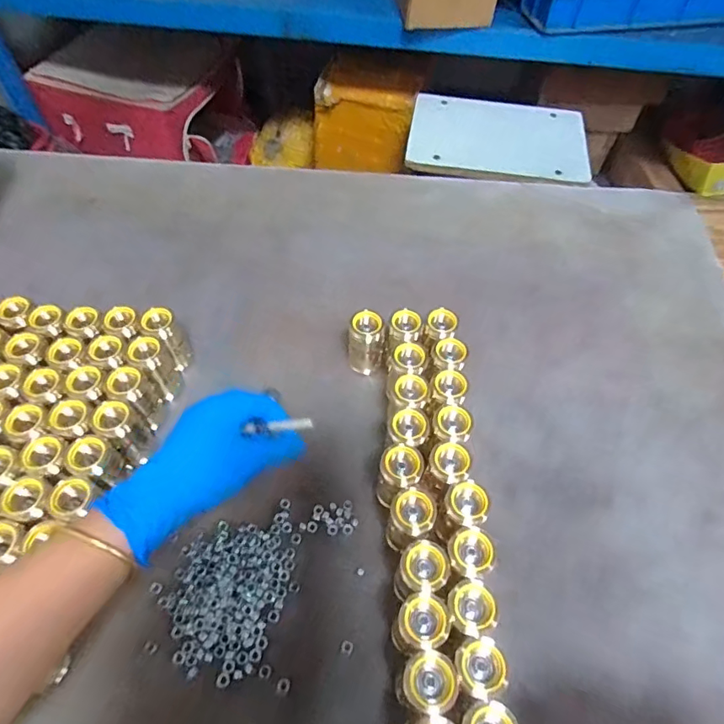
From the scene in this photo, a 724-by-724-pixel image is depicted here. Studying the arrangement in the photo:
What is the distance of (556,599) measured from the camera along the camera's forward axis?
1.214 feet

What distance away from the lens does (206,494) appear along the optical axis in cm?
32.6

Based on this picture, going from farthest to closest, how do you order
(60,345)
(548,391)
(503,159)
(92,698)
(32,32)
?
(32,32), (503,159), (548,391), (60,345), (92,698)

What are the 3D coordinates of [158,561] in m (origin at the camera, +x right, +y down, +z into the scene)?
(-0.150, 0.148, 0.367)

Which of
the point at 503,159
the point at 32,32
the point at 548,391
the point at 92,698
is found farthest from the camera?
the point at 32,32

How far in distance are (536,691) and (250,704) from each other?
191 mm

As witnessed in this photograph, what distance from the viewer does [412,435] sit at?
1.263 ft

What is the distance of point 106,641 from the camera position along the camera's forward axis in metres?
0.341

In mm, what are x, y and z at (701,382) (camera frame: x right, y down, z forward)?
(320, 19, 468)

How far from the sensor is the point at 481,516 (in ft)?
1.137

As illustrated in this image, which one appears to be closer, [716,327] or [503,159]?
[716,327]

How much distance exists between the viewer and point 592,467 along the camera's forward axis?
427mm

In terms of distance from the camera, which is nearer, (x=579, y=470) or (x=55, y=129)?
(x=579, y=470)

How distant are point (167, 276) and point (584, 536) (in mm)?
470

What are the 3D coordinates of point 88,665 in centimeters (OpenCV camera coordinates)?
(-18.4, 20.4, 33.4)

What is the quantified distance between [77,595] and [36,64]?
1477mm

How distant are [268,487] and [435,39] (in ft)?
3.409

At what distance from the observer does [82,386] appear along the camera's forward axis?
394mm

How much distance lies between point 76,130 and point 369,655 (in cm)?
146.4

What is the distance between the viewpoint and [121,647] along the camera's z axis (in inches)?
13.37

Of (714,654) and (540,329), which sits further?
(540,329)

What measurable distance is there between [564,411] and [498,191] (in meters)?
0.318

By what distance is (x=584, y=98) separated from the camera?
132.9 cm
